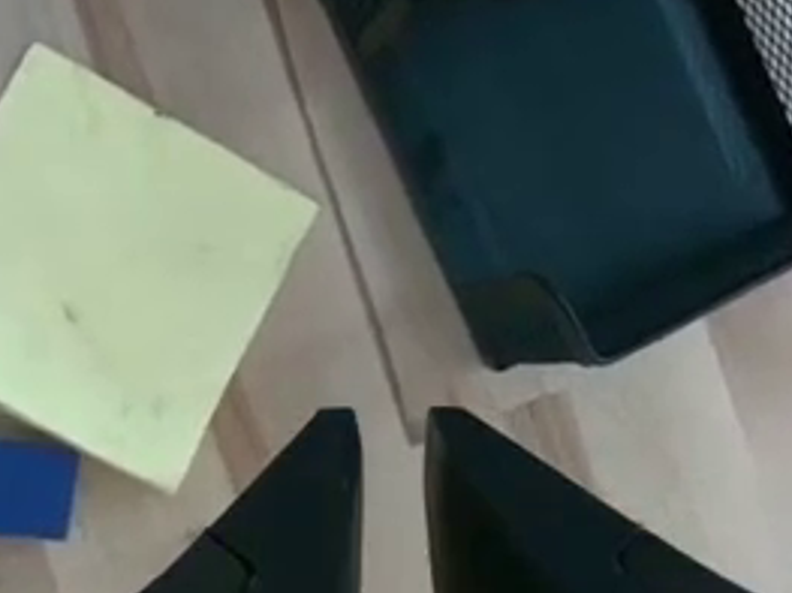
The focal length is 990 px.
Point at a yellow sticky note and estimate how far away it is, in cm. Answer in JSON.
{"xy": [91, 260], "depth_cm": 22.2}
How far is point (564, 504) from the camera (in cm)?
8.0
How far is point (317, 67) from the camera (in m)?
0.240
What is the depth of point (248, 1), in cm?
23.8
